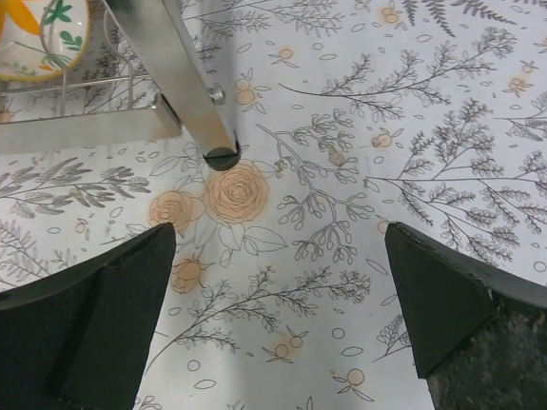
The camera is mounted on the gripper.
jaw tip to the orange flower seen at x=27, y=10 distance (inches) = 8.3
